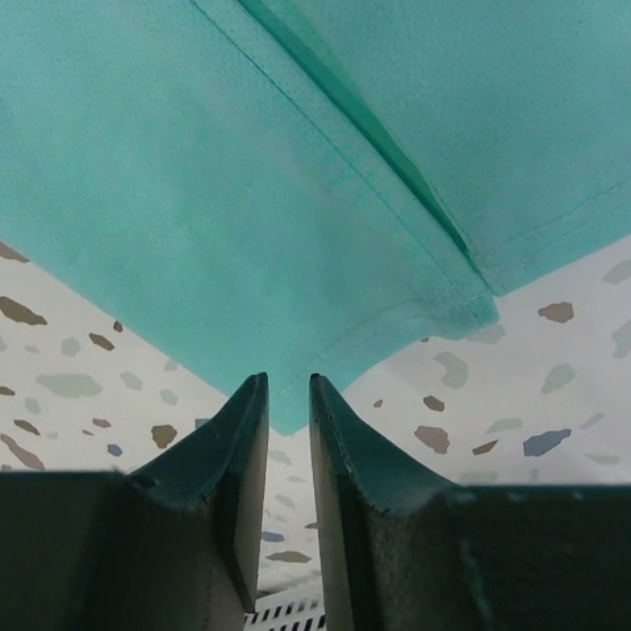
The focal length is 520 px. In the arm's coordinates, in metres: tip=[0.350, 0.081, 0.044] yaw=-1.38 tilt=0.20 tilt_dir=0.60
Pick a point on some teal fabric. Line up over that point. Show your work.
Teal fabric: pixel (145, 145)
Spot straight below the gripper: (295, 320)
Error right in the image ≈ -0.041 m
Error up in the image ≈ 0.058 m
Image right, in the arm's axes = (cos(yaw), sin(yaw)) = (cos(-1.38), sin(-1.38)) = (0.190, -0.982)
Image up, in the arm's axes = (-sin(yaw), cos(yaw)) = (0.982, 0.190)
Move = error right · image right + error up · image up = -0.041 · (0.190, -0.982) + 0.058 · (0.982, 0.190) = (0.049, 0.051) m
Goal = tip + move = (0.350, 0.081) + (0.049, 0.051) = (0.399, 0.132) m
Length of the move = √(0.049² + 0.051²) = 0.071 m
Lined up before moving (within 0.02 m)? 0.071 ≥ 0.02, so no
